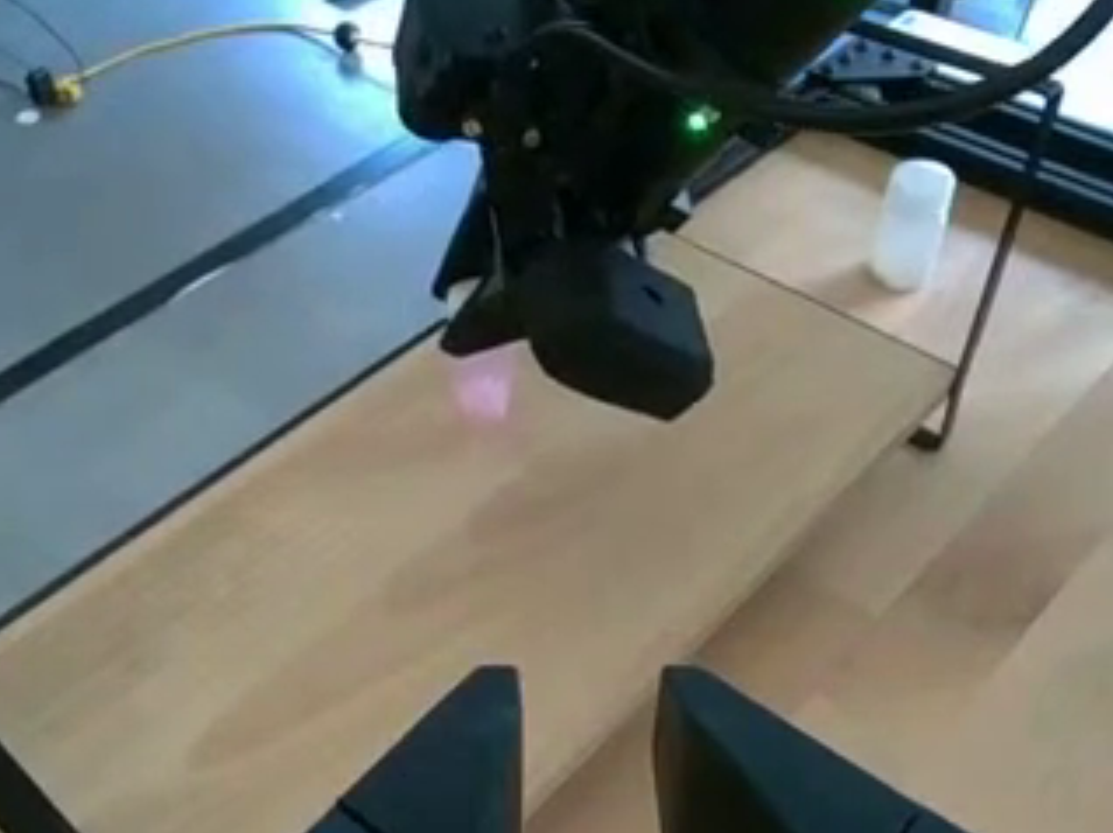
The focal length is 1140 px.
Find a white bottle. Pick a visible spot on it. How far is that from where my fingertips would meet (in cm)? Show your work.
Where the fingertips would meet: pixel (584, 736), depth ≈ 11.0 cm
White bottle: pixel (915, 208), depth ≈ 58.5 cm
Forward = object depth − fingertip depth = 58.5 − 11.0 = 47.5 cm
Right of the fingertips ≈ 21.6 cm
Down from the fingertips ≈ -19.0 cm
Straight-line distance = √(forward² + right² + down²) = √(47.5² + 21.6² + (-19.0)²) = 55.5 cm
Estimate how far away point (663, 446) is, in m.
0.48
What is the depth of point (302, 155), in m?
2.46
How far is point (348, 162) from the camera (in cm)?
242.5
